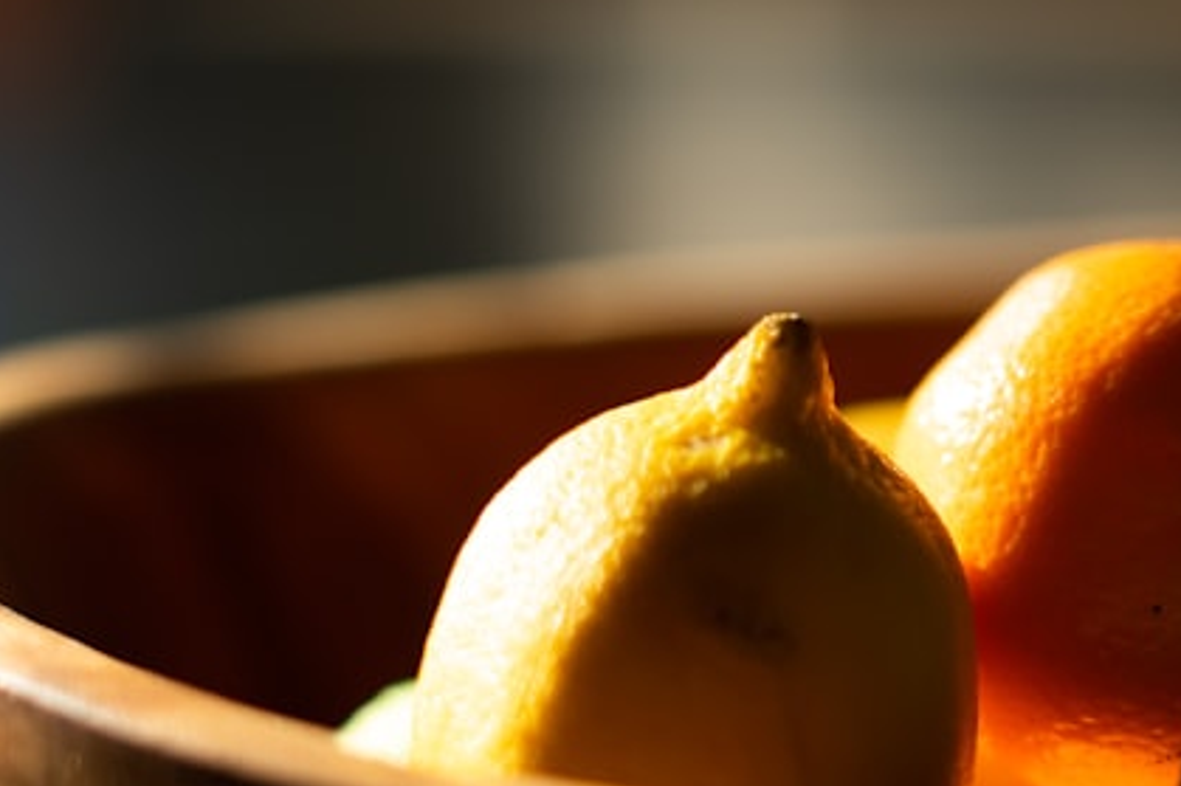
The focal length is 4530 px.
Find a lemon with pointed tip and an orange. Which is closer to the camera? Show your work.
Lemon with pointed tip: at (711, 607), depth ≈ 48.9 cm
Orange: at (1157, 488), depth ≈ 54.2 cm
Compare the depths: 48.9 < 54.2
Closer to the camera: lemon with pointed tip
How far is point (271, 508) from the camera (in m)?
0.670
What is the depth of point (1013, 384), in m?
0.552
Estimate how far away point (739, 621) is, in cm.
48.8
